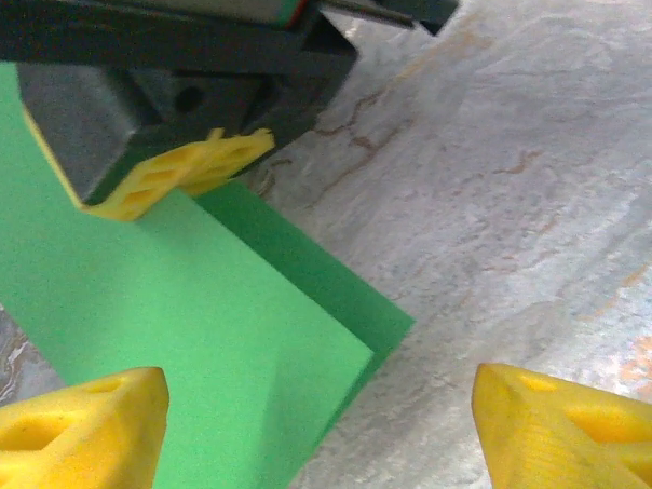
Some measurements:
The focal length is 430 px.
Give the lateral move that would center the gripper on the green paper at pixel 351,300. In millimetres, please. -> right by 11
How far ahead of the fingertips is the green paper at pixel 351,300, measured along the gripper's pointing direction (millimetres)? Leave out the unit. -> 50
